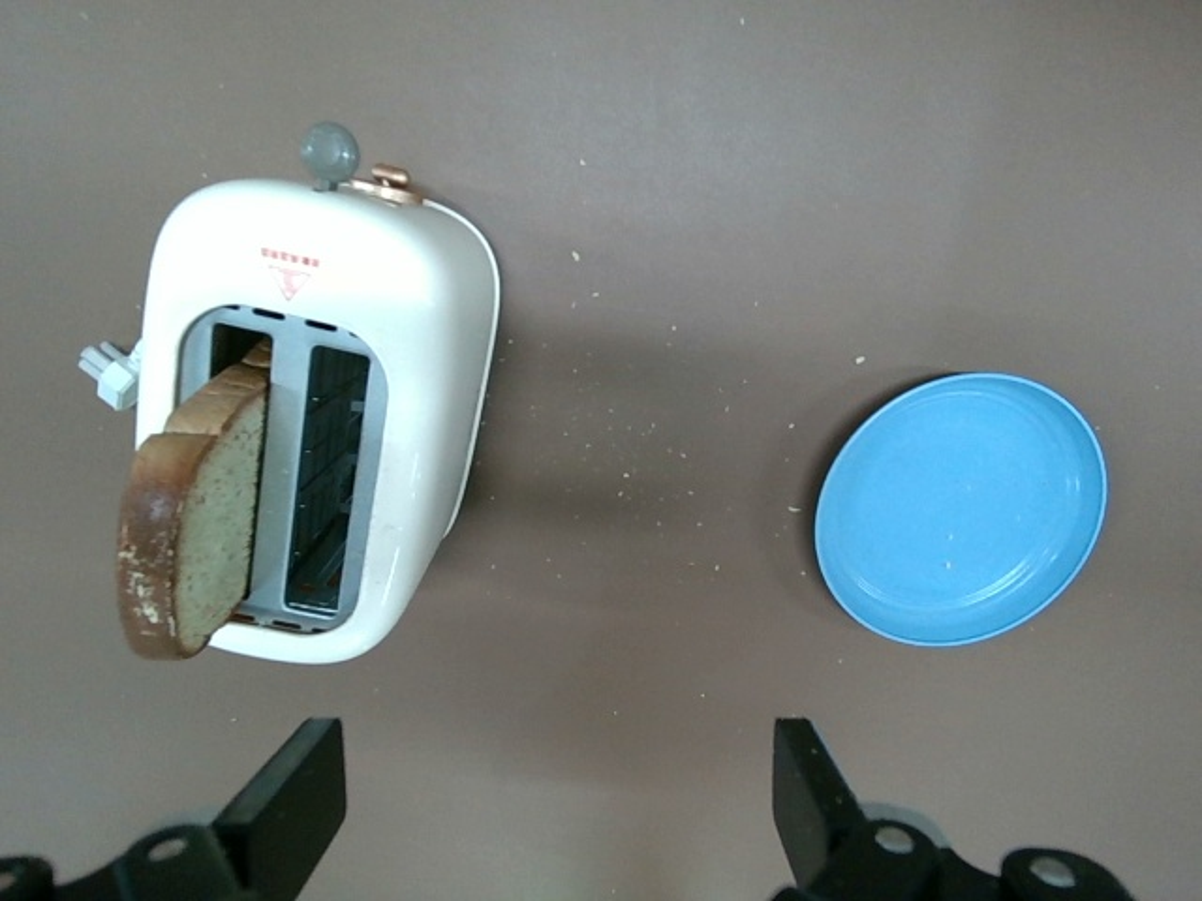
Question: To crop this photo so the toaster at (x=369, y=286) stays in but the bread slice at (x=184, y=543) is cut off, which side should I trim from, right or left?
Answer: left

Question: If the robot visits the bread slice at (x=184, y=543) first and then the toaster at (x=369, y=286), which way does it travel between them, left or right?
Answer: right

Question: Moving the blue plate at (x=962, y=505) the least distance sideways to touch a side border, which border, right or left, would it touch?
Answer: right

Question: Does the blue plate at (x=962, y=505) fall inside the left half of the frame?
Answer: no

